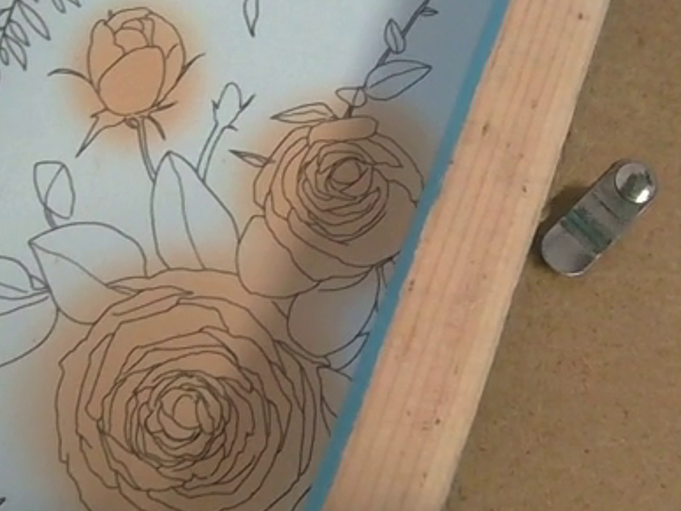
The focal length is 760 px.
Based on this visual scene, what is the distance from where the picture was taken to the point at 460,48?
0.132 m

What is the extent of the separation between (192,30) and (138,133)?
0.020 m

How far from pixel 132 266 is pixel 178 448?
0.093 feet

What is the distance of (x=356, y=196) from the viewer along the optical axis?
12.3cm

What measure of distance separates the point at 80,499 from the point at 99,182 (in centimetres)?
4.8

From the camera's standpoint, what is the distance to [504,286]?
100mm

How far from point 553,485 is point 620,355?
0.073 ft

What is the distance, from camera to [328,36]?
0.428ft

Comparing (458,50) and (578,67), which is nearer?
(578,67)

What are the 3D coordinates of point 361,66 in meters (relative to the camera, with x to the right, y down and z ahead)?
(0.003, -0.031, 0.130)

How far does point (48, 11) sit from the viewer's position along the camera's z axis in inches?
4.98

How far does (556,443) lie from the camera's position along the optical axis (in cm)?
11.0

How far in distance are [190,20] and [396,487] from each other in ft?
0.273

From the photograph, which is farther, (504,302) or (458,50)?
(458,50)

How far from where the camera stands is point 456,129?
10.9 centimetres

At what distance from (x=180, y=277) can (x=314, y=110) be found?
0.035 metres

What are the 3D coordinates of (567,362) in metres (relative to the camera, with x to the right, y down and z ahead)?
(0.034, 0.016, 0.113)

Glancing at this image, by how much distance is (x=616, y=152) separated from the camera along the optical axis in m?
0.123

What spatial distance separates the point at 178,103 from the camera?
0.408ft

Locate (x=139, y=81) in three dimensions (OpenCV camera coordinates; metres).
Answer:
(-0.033, -0.028, 0.125)

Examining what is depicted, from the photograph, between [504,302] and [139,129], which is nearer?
[504,302]
